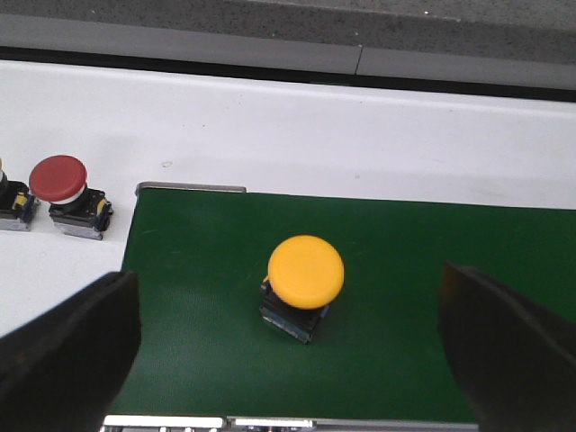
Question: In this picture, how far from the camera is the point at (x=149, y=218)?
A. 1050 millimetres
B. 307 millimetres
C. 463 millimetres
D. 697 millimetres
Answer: B

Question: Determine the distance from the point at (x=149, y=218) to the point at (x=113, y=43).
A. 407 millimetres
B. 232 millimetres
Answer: B

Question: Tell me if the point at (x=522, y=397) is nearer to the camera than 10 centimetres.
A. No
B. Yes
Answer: B

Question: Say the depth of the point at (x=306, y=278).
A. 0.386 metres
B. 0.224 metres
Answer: B

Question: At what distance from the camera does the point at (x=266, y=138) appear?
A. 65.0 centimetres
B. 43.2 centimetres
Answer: B

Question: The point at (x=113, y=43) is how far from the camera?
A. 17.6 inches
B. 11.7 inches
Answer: A

